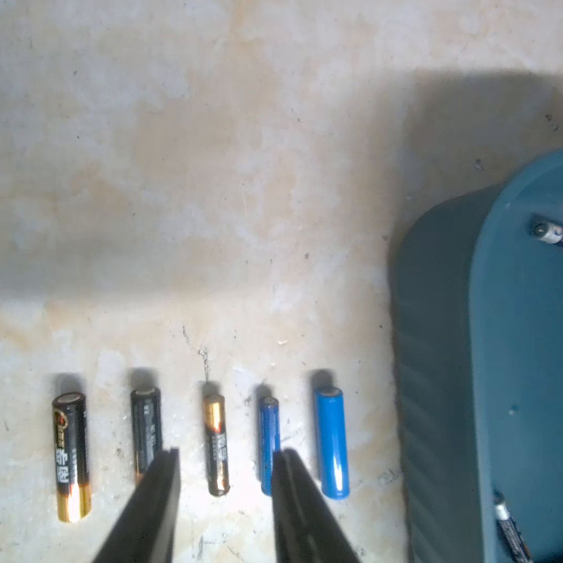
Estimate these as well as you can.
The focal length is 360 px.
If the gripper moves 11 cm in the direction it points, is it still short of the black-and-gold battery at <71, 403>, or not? No.
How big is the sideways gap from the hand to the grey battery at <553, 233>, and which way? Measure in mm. Measured left/right from the fingertips, the grey battery at <553, 233> sits 170 mm right.
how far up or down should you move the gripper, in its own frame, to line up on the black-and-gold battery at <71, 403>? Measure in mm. The up/down move of the end effector in its own frame that lines it up with the black-and-gold battery at <71, 403> is 33 mm down.
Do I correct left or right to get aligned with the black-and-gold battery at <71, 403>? To bring the tool in line with the black-and-gold battery at <71, 403>, nudge it left.
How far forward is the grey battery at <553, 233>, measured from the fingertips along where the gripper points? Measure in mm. Projected onto the approach axis, the distance from the fingertips to the grey battery at <553, 233> comes to 116 mm.
